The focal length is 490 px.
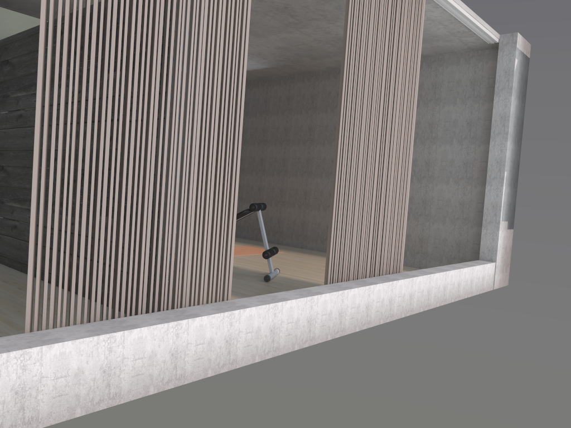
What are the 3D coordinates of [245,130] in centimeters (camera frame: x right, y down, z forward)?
(-70, -146, 866)

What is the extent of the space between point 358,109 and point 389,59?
23.5 inches

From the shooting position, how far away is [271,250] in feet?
16.1

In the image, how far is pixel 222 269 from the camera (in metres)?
2.73

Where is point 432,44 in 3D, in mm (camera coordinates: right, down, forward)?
(1756, -2030, 5911)

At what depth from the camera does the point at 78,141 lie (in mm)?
2080

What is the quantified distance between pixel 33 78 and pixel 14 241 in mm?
1469

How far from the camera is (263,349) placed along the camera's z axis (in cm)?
272

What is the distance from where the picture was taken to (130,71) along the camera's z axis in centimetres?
220

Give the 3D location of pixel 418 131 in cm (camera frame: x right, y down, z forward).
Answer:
(176, -109, 653)

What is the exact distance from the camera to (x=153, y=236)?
94.2 inches

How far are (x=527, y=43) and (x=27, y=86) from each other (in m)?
5.30

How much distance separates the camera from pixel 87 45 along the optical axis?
6.70 ft

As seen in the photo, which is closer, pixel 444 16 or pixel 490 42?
pixel 444 16

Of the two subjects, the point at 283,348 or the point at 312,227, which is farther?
the point at 312,227

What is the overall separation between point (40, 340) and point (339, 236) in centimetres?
216

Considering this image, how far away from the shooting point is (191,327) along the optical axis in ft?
7.63

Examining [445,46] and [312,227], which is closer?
[445,46]

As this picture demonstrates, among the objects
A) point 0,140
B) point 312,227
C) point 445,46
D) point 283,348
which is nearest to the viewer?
point 283,348

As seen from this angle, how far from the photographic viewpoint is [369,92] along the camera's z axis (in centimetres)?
368

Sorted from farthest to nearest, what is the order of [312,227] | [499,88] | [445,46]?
[312,227] → [445,46] → [499,88]

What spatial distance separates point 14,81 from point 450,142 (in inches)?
193

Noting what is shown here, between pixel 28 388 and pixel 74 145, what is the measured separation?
95 centimetres
